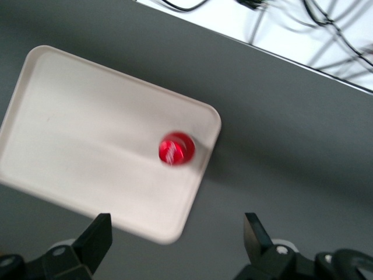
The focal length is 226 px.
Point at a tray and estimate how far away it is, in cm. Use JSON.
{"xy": [76, 133], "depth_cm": 42.2}
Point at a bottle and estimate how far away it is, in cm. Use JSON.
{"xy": [176, 148], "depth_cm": 32.6}
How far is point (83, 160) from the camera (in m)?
0.422
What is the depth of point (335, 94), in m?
0.419
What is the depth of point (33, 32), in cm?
42.1
